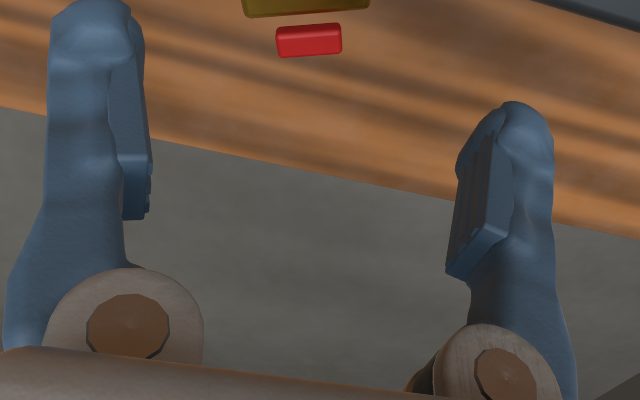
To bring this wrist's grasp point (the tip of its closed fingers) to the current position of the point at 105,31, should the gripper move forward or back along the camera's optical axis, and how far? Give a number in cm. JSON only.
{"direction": "back", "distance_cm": 2.5}

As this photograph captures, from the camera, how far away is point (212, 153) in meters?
1.565

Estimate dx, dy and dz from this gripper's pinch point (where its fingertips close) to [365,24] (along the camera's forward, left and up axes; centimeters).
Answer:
(20.6, -2.8, 8.2)

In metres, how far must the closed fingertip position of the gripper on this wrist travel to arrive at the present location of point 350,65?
0.237

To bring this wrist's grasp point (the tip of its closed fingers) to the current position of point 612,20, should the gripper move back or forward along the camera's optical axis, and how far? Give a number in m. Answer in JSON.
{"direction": "forward", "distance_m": 0.092}

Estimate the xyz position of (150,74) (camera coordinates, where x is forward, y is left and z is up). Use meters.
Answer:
(0.354, 0.111, 0.082)

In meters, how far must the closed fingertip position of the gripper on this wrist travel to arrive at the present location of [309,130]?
0.270

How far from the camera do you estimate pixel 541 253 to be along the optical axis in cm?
9.6

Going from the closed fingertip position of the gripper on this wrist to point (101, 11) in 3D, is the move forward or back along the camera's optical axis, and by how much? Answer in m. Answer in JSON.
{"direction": "back", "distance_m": 0.024}

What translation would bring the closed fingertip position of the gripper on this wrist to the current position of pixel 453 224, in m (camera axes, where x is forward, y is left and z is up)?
(-0.008, -0.029, -0.029)

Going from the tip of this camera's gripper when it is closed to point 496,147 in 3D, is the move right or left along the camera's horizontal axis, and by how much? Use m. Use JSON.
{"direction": "right", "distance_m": 0.037}

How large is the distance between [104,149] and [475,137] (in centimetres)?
7.8

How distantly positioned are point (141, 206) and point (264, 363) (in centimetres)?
260.2

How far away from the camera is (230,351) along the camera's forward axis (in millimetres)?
2477

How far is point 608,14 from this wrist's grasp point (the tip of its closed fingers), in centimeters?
15.2

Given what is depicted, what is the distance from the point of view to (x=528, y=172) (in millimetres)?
110

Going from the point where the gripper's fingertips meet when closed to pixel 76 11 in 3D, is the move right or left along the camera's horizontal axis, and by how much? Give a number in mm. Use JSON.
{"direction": "left", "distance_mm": 42}

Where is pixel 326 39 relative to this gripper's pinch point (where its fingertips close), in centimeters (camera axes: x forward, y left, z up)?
(9.0, -0.3, 3.9)

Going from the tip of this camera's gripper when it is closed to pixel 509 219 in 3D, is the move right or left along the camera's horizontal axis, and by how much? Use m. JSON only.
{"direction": "right", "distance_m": 0.035}

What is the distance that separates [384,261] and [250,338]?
791mm
